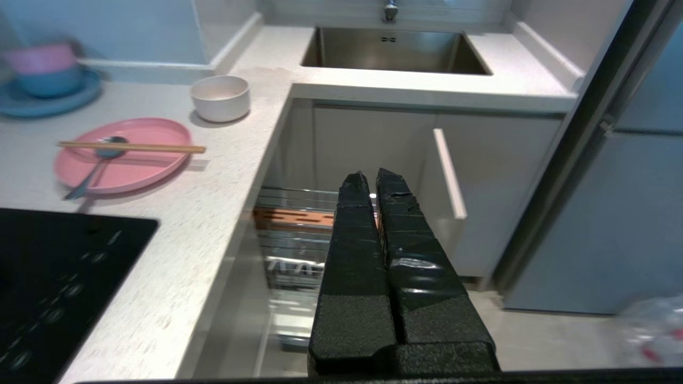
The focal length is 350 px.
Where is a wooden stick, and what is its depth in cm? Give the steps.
Position in the image: (67, 144)
Edge pixels: (57, 144), (205, 150)
Size in the image = sqrt((205 - 57)^2 + (150 - 144)^2) = 148 px
True size: about 23.8 cm
Depth = focal length * true size / size in the image = 350 * 23.8 / 148 = 56.3 cm
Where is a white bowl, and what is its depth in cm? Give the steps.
Position in the image: (226, 104)
Edge pixels: (193, 101), (249, 96)
Size in the image = sqrt((249 - 193)^2 + (101 - 96)^2) = 56 px
True size: about 10.2 cm
Depth = focal length * true size / size in the image = 350 * 10.2 / 56 = 63.7 cm
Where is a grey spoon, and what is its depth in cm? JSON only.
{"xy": [105, 153], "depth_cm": 55.3}
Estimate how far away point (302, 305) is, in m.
1.072
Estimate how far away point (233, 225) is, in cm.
47.4
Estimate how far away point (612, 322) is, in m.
1.210
